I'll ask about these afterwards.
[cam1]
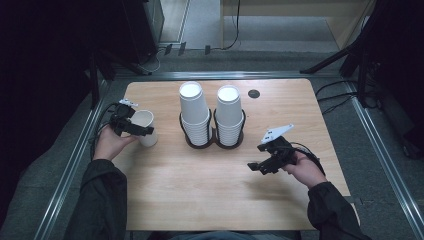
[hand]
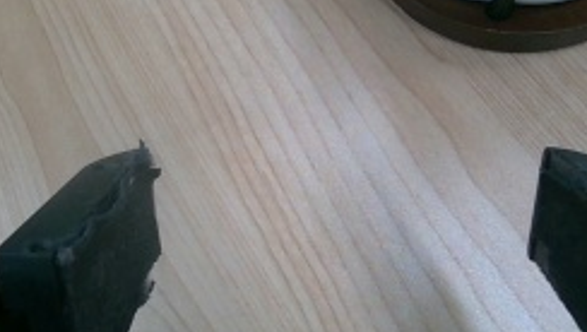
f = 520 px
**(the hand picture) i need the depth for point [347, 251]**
160 mm

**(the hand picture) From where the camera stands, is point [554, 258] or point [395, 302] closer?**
Point [554, 258]

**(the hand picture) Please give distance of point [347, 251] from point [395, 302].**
20 mm

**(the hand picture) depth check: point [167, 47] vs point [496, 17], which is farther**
Point [167, 47]

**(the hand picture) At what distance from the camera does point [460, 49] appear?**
179 mm

